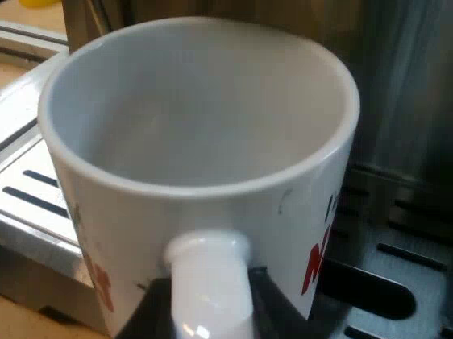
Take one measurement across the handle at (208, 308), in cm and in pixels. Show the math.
True size: about 1.5 cm
Endpoints: (172, 310), (252, 306)
Size in the image = sqrt((252 - 172)^2 + (310 - 306)^2) = 80 px
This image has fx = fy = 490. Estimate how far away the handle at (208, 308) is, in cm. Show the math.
Distance from the camera = focal length * true size / size in the image = 490 * 1.5 / 80 = 9.2 cm
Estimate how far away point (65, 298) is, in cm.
25.0
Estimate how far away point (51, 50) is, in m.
0.478
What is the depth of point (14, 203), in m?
0.263
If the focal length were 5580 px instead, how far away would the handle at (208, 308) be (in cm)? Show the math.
Distance from the camera = focal length * true size / size in the image = 5580 * 1.5 / 80 = 104.6 cm
